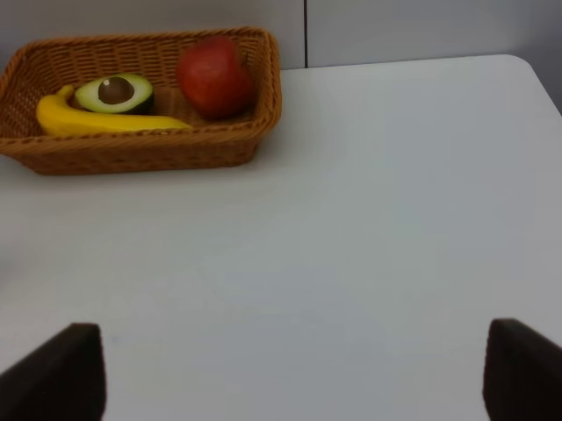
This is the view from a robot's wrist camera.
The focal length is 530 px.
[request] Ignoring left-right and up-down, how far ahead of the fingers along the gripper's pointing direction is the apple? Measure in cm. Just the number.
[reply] 44.4
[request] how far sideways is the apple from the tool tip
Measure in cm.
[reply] left by 6.7
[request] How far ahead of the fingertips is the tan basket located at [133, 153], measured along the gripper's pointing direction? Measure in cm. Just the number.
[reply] 39.3
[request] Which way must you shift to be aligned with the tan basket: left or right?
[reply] left
